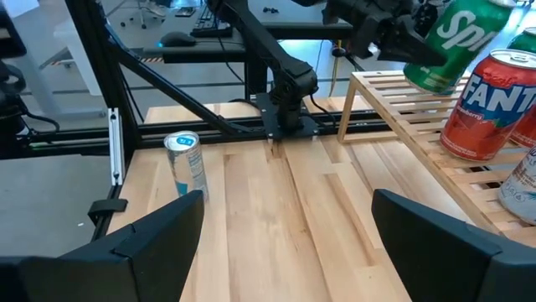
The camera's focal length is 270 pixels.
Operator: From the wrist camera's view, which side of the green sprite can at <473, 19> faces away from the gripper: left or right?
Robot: Right
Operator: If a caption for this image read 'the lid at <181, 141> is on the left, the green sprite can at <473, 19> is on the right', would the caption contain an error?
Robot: No
